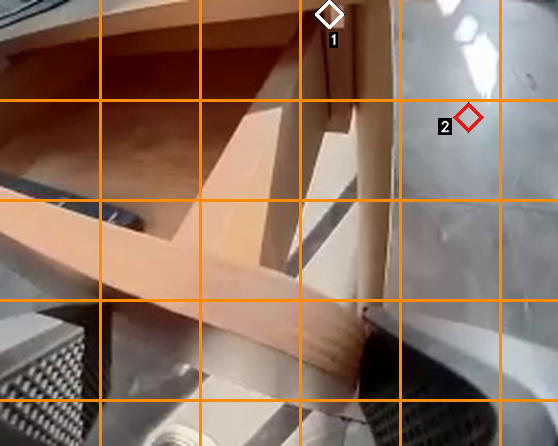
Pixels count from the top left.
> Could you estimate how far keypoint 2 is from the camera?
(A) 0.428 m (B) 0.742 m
(B)
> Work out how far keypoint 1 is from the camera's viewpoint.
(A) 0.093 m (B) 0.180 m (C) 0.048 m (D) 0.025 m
(B)
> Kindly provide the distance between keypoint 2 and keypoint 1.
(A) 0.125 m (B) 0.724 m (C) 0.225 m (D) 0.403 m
(B)
